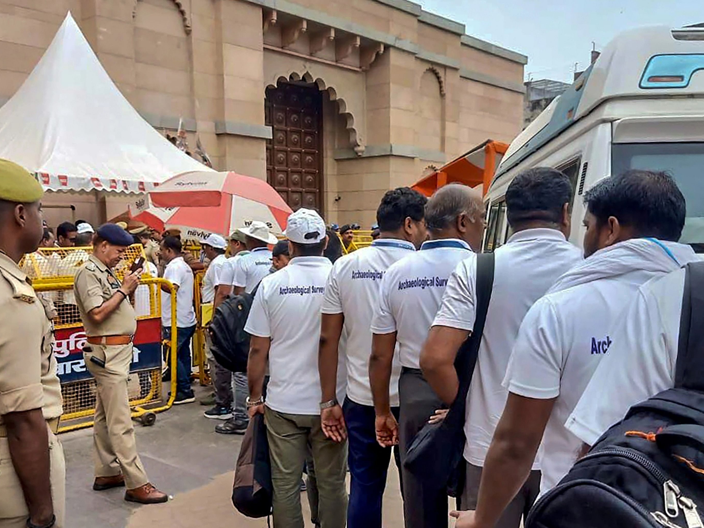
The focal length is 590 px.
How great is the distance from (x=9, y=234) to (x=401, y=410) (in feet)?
6.10

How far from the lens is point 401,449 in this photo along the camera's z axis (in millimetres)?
2929

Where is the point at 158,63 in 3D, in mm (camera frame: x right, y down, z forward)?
(-4238, -4401, 12956)

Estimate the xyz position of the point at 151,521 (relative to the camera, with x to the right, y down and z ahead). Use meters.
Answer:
(-1.35, 1.74, 3.99)

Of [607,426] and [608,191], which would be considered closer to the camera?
[607,426]

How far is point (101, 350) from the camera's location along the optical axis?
13.8 feet

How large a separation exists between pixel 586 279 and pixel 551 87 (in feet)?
121

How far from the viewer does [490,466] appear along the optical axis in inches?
72.2

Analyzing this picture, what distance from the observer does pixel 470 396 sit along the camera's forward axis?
251 centimetres

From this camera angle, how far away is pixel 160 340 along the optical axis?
252 inches

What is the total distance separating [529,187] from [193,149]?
39.2 ft

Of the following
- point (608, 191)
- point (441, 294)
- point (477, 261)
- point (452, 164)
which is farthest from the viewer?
point (452, 164)

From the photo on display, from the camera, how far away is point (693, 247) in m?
3.29

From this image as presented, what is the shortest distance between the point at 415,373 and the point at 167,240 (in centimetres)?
514

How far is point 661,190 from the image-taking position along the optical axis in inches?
74.3

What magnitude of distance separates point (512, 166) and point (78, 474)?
4888mm

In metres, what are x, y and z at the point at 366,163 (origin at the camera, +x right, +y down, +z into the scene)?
(0.46, -3.15, 18.52)

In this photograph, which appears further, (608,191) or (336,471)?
(336,471)

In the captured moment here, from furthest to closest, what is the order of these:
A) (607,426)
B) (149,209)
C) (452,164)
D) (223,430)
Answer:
(452,164), (149,209), (223,430), (607,426)

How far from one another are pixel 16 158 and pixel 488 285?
671 cm

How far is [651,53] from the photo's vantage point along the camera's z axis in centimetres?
341

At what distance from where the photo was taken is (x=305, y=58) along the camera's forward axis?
16772 mm

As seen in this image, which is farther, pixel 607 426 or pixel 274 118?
pixel 274 118
